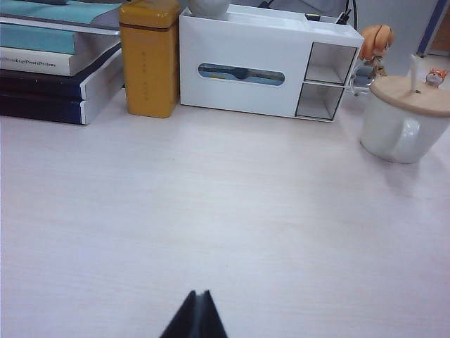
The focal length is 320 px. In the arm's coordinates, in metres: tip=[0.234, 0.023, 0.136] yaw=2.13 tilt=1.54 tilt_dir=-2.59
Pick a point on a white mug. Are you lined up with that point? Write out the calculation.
White mug: pixel (399, 135)
Where the gripper would land if it went straight down: below the picture
Gap right in the picture ≈ 0.205 m
Gap up in the picture ≈ 0.273 m
Picture right, in the arm's axes = (cos(yaw), sin(yaw)) = (cos(2.13), sin(2.13)) = (-0.531, 0.848)
Picture up, in the arm's axes = (-sin(yaw), cos(yaw)) = (-0.848, -0.531)
Move = gap right × picture right + gap up × picture up = 0.205 × (-0.531, 0.848) + 0.273 × (-0.848, -0.531) = (-0.340, 0.029) m
New position = tip + move = (0.234, 0.023) + (-0.340, 0.029) = (-0.106, 0.052) m
Distance to move = √((-0.340)² + 0.029²) = 0.341 m
Lined up (within 0.02 m)? 0.341 ≥ 0.02, so no
